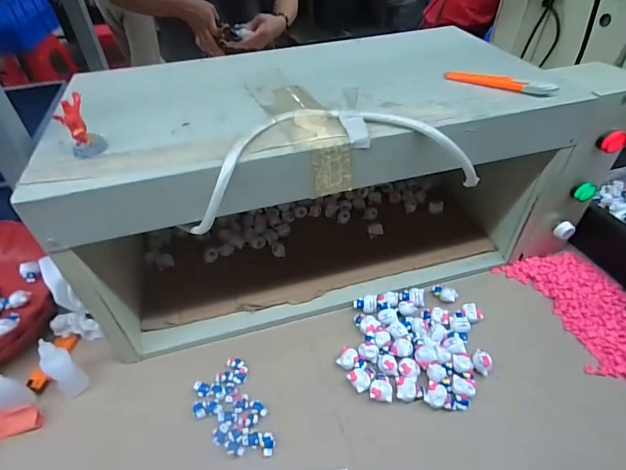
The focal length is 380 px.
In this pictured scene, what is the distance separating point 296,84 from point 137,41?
225.7 cm

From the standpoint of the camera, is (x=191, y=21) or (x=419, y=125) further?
(x=191, y=21)

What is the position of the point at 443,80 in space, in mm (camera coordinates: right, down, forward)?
(159, -189, 453)

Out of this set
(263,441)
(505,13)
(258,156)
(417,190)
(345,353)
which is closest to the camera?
(258,156)

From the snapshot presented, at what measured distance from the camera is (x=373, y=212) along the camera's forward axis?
2.158 ft

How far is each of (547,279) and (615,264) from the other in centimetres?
10.9

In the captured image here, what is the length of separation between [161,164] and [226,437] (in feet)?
0.997

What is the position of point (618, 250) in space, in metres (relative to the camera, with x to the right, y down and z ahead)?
(0.445, 0.022, 0.562)

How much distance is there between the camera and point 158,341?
1.666ft

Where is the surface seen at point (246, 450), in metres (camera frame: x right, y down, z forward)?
(-0.073, 0.233, 0.420)

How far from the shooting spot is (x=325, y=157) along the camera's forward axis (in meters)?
0.369

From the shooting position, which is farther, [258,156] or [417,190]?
[417,190]

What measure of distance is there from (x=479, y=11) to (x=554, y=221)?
112.5cm

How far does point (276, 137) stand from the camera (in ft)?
1.213

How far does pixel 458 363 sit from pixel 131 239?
0.484 meters

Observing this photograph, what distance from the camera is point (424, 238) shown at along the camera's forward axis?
0.630 metres

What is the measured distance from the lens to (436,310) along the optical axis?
1.721 feet

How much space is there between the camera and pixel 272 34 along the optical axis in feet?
3.042

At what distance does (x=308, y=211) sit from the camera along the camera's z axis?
0.668 meters

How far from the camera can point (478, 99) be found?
416 mm

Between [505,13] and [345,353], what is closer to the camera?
[345,353]

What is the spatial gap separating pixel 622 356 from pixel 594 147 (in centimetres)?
26.0

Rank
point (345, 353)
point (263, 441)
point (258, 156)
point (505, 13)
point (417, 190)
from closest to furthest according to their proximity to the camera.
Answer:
1. point (258, 156)
2. point (263, 441)
3. point (345, 353)
4. point (417, 190)
5. point (505, 13)
